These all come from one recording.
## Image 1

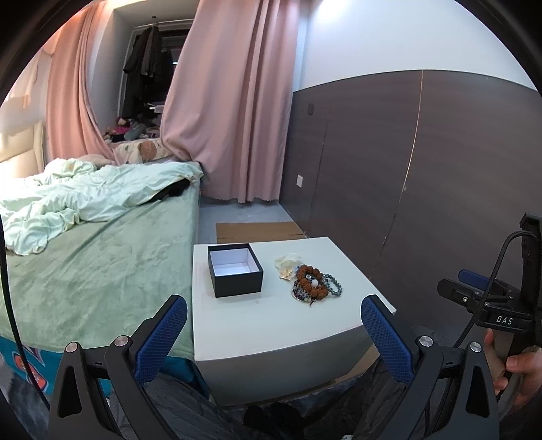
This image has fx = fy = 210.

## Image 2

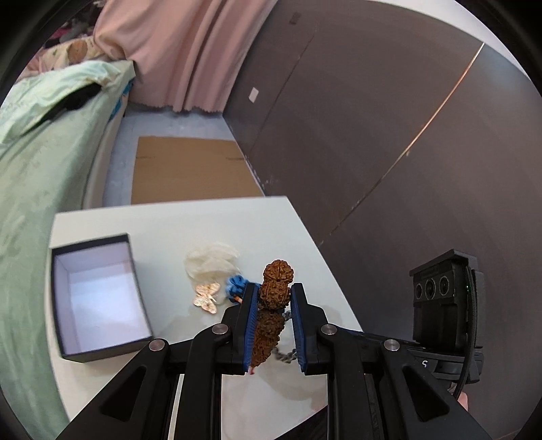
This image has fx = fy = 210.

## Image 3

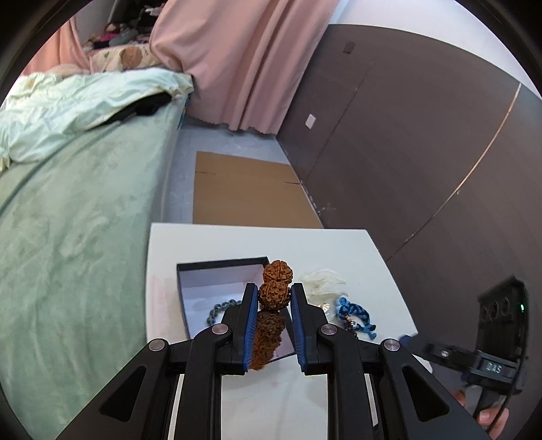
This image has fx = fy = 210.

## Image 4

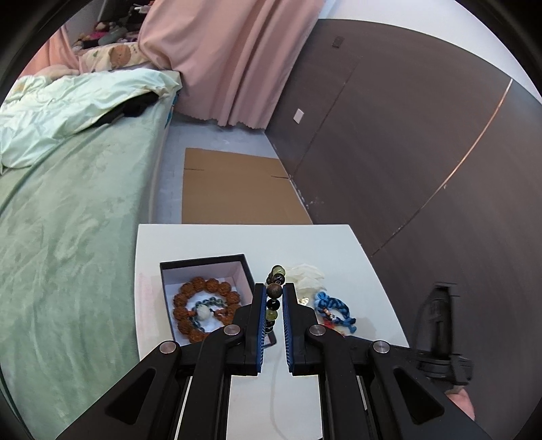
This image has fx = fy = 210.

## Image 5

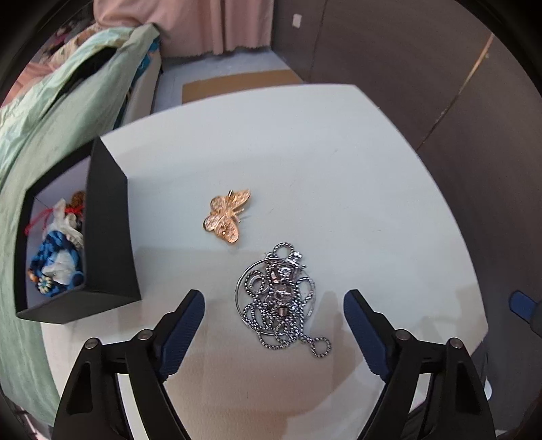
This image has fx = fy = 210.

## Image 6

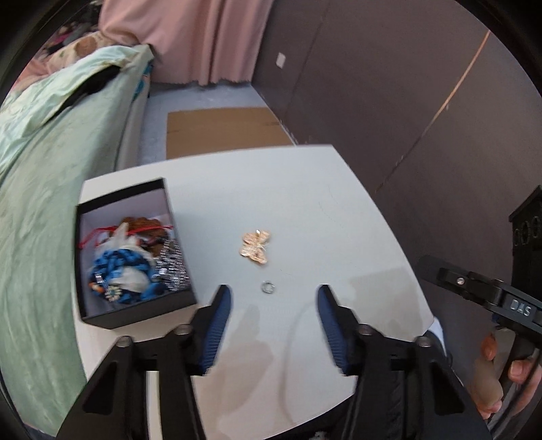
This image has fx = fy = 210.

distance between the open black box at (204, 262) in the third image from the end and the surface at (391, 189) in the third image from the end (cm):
74.3
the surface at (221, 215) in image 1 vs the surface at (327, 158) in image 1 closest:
surface at (327, 158) in image 1
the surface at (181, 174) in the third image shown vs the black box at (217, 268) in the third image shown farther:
surface at (181, 174) in the third image shown
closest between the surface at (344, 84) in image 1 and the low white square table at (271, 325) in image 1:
low white square table at (271, 325) in image 1
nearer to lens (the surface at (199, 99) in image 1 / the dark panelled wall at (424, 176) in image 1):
dark panelled wall at (424, 176) in image 1
